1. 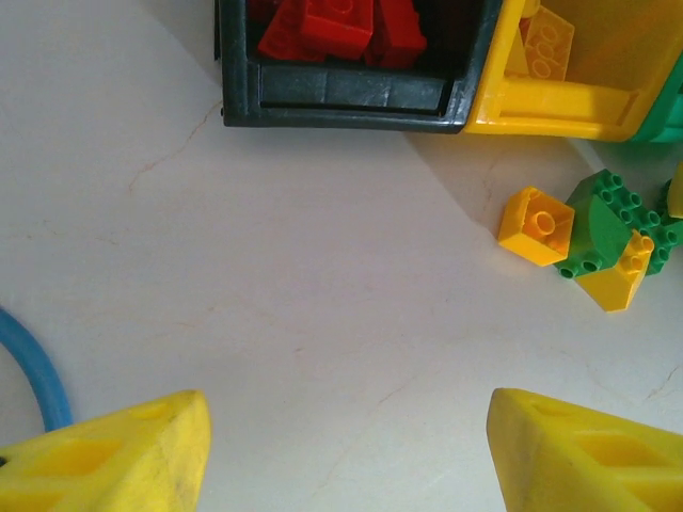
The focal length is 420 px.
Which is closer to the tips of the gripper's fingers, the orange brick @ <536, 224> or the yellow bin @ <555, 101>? The orange brick
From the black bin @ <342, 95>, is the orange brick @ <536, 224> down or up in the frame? Down
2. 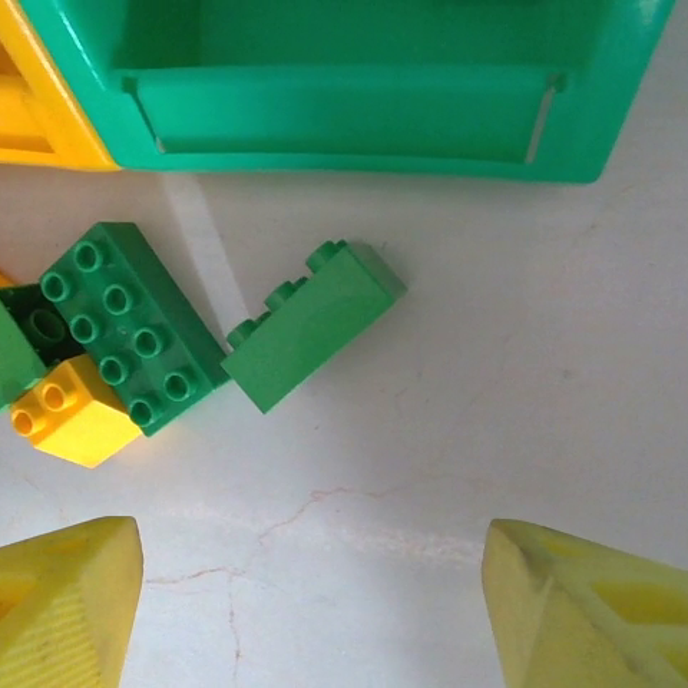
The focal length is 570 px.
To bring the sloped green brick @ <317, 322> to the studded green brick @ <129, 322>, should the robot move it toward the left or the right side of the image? Left
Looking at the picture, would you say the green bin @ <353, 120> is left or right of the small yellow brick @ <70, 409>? Right
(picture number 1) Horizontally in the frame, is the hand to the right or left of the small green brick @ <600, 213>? Left
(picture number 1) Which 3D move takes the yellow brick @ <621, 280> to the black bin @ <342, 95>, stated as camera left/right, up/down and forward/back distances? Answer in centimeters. 15.2 cm left, 8.6 cm up, 3.5 cm back
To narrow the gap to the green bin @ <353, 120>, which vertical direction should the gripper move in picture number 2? Up
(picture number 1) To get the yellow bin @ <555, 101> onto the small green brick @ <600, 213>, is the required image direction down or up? Down
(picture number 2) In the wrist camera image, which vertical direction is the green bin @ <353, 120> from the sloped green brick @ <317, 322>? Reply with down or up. Up
